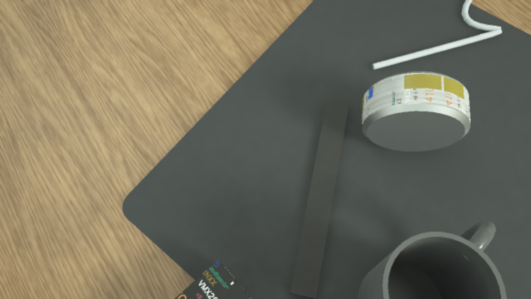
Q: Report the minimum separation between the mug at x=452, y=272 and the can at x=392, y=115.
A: 3.0 inches
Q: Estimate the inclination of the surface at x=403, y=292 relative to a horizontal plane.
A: 0 degrees
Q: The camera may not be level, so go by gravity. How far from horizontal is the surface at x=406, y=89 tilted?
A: 20 degrees
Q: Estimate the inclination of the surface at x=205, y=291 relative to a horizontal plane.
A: 0 degrees
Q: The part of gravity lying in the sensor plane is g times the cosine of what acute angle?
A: 67 degrees
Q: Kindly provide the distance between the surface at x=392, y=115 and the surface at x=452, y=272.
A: 4.8 inches
